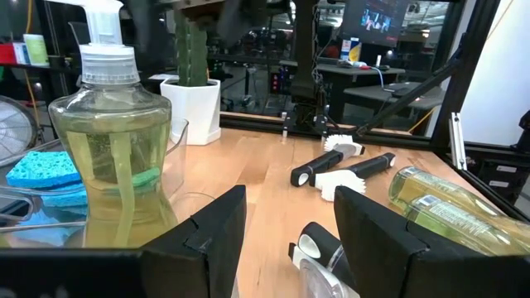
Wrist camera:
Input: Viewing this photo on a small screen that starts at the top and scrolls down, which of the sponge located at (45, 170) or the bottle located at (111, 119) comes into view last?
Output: The sponge
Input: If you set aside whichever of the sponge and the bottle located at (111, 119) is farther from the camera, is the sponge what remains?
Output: No
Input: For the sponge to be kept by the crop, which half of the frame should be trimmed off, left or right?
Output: Right
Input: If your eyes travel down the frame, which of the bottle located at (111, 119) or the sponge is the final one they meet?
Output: The sponge
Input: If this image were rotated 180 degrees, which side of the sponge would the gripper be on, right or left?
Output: Left
